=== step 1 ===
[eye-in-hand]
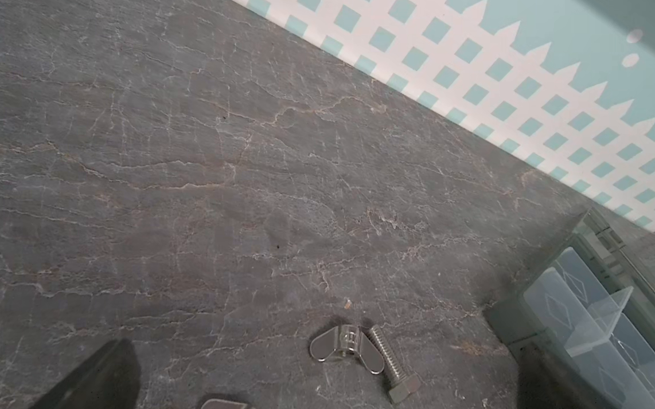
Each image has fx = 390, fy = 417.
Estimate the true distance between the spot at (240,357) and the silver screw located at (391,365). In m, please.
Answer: approximately 0.114 meters
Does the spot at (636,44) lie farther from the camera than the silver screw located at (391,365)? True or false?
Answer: true
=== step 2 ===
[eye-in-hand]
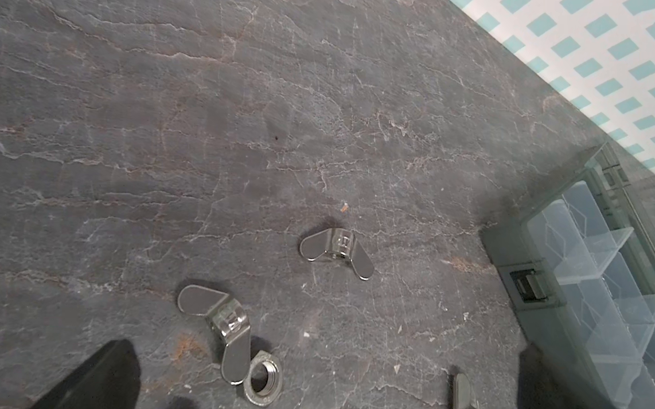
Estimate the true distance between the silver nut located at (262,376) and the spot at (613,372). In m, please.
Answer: approximately 0.309 meters
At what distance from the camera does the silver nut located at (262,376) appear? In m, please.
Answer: approximately 0.239 meters
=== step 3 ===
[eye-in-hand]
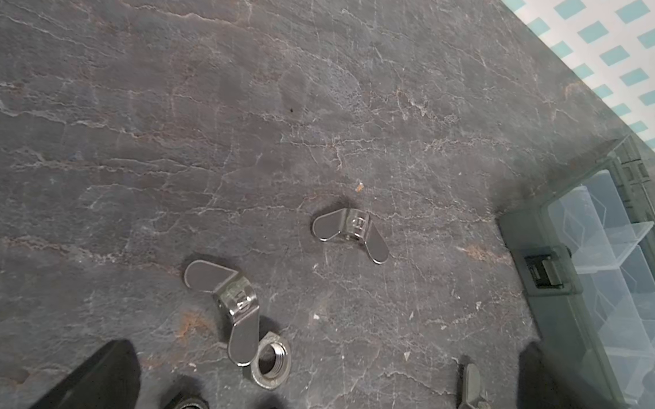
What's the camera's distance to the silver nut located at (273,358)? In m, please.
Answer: approximately 0.227 meters
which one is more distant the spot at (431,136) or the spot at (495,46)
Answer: the spot at (495,46)
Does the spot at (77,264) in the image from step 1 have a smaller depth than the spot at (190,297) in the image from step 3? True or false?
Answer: false
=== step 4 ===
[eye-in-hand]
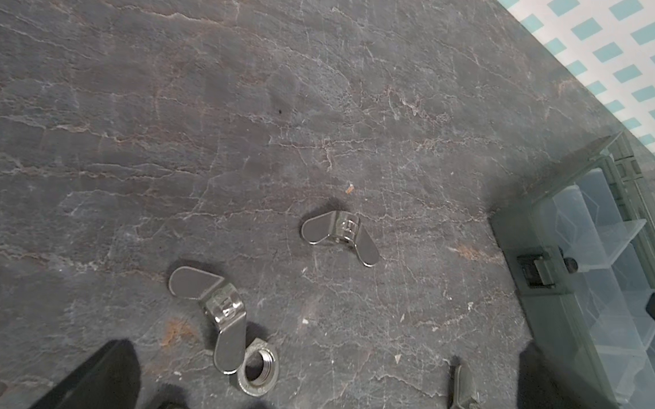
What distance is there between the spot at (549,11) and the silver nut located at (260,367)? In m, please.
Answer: approximately 0.579 meters
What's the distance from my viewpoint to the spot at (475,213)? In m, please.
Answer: approximately 0.360 meters
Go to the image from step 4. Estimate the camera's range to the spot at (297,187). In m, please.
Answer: approximately 0.259 meters
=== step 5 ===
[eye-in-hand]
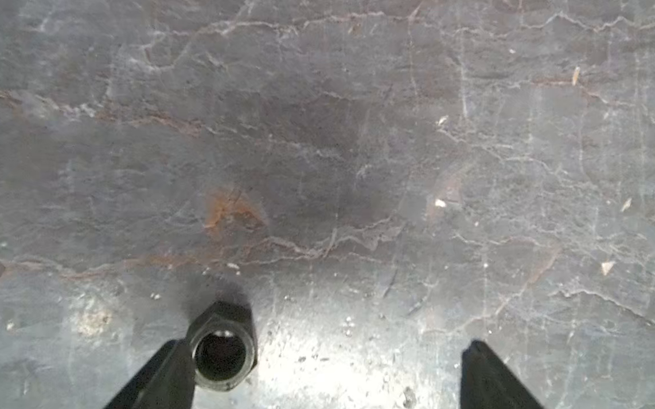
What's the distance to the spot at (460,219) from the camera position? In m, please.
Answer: approximately 0.144 meters
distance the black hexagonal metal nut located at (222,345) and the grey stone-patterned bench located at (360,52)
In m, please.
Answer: approximately 0.101 meters
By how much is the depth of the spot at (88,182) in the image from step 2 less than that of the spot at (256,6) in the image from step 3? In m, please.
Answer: 0.054 meters
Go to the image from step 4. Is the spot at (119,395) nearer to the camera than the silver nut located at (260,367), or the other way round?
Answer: the spot at (119,395)
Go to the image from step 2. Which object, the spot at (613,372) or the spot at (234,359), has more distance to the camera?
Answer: the spot at (613,372)
